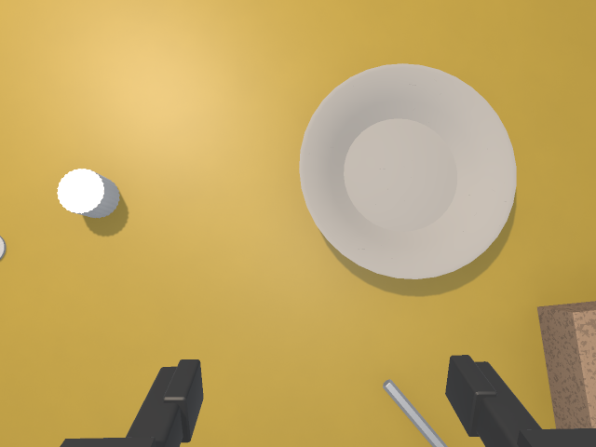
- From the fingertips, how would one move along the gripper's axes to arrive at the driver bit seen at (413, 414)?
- 6.8 cm to the right, 10.6 cm down and 9.5 cm forward
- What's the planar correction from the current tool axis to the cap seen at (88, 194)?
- 13.9 cm to the left and 3.5 cm up
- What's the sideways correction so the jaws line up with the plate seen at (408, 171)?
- 7.3 cm to the right
